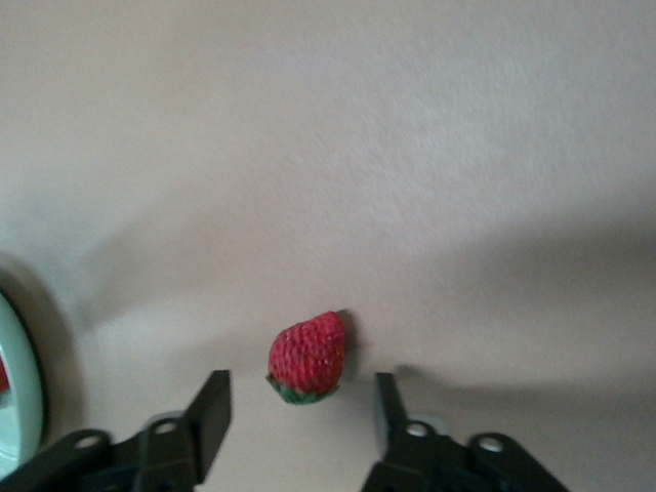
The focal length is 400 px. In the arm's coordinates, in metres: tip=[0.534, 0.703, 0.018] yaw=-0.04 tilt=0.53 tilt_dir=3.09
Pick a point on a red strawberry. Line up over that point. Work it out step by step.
Red strawberry: pixel (305, 354)
Going straight down, the gripper lands at: (304, 391)
Gap right in the image ≈ 0.004 m
Gap up in the image ≈ 0.019 m
Image right, in the arm's axes = (cos(yaw), sin(yaw)) = (cos(-0.04), sin(-0.04)) = (0.999, -0.040)
Image up, in the arm's axes = (-sin(yaw), cos(yaw)) = (0.040, 0.999)
Move = gap right · image right + gap up · image up = 0.004 · (0.999, -0.040) + 0.019 · (0.040, 0.999) = (0.005, 0.019) m
Target = tip + move = (0.534, 0.703) + (0.005, 0.019) = (0.539, 0.722) m
Length of the move = √(0.005² + 0.019²) = 0.01965 m
Lined up before moving (within 0.02 m)? 0.01965 < 0.02, so yes
